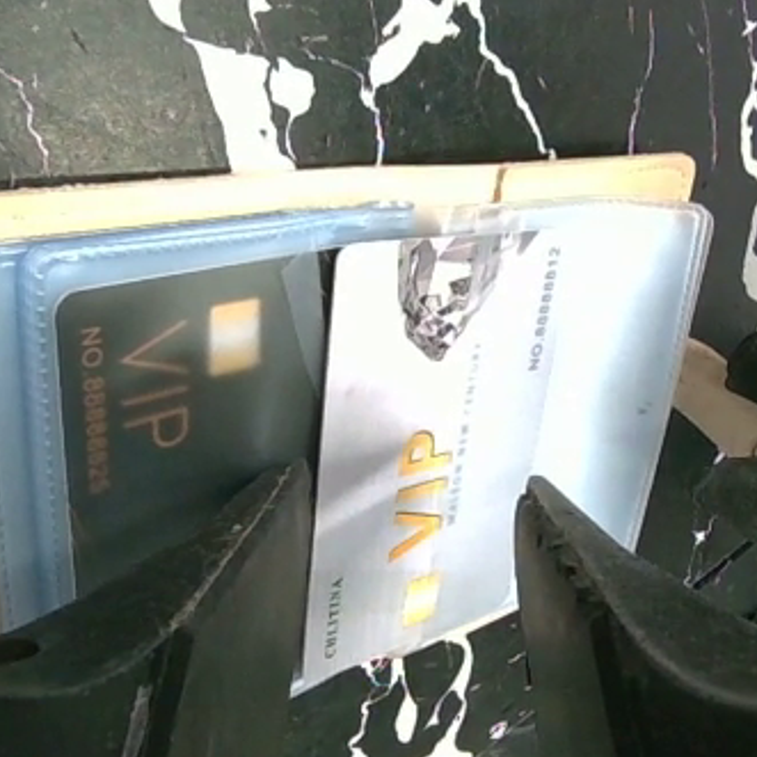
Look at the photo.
Input: Judging by the photo, is the pale VIP card at x=442, y=339 more to the left or more to the right than the dark VIP card at x=188, y=373?
Output: right
Input: Moving the gripper 4 cm ahead, are its fingertips left short of the pale VIP card at x=442, y=339?
Output: No
